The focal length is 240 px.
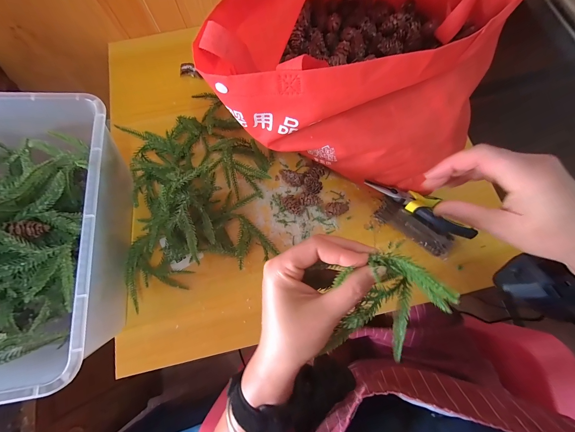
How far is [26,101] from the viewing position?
271 millimetres

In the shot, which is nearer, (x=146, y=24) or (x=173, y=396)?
(x=146, y=24)

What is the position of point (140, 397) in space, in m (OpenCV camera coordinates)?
(-0.394, 0.487, 0.653)

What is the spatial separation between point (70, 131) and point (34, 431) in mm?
493

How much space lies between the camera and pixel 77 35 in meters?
0.47

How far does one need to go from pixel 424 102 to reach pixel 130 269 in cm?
43.3

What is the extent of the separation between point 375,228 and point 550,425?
0.800 ft

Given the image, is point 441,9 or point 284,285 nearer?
point 284,285

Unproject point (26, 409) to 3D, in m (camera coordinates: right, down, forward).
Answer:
(-0.439, 0.326, 0.411)

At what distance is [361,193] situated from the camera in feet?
1.26

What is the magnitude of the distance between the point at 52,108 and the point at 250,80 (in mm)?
241

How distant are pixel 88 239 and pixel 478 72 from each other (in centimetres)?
46.9

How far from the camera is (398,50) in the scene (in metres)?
0.36

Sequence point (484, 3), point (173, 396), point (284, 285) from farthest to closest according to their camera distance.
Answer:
point (173, 396), point (484, 3), point (284, 285)

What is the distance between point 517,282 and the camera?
22.3 centimetres

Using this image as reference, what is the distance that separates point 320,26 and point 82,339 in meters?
0.49

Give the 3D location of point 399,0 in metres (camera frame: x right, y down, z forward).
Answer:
(0.167, -0.322, 0.364)

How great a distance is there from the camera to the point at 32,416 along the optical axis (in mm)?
407

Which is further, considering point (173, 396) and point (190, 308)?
point (173, 396)

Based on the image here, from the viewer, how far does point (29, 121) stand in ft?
0.95

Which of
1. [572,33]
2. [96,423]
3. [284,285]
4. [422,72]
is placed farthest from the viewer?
[96,423]

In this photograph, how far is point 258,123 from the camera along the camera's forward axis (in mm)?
272

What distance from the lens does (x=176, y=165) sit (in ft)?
1.25
